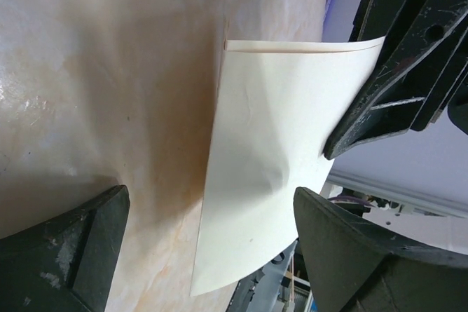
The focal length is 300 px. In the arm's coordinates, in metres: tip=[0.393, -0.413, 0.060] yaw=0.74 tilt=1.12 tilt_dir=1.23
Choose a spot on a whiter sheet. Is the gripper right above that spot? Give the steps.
Whiter sheet: at (286, 92)
Spot straight below the gripper: (208, 195)
Error right in the image ~ 0.013 m
Error up in the image ~ 0.052 m
Image right, in the arm's axes = (cos(yaw), sin(yaw)) = (cos(0.74), sin(0.74)) = (0.738, 0.674)
Image up, in the arm's axes = (-sin(yaw), cos(yaw)) = (-0.674, 0.738)
Move = error right * image right + error up * image up = 0.013 * (0.738, 0.674) + 0.052 * (-0.674, 0.738) = (-0.025, 0.047) m
Goal = tip + move = (0.393, -0.413) + (-0.025, 0.047) = (0.368, -0.366) m
Length of the move = sqrt((-0.025)**2 + 0.047**2) = 0.053 m
Lined up (within 0.02 m)? 0.053 >= 0.02, so no
